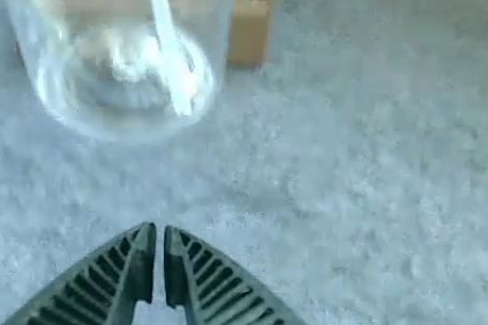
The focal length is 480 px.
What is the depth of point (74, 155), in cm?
25.8
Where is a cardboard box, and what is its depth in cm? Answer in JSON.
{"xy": [250, 20], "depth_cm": 28.0}
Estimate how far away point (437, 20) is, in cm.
34.0
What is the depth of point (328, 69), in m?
0.306
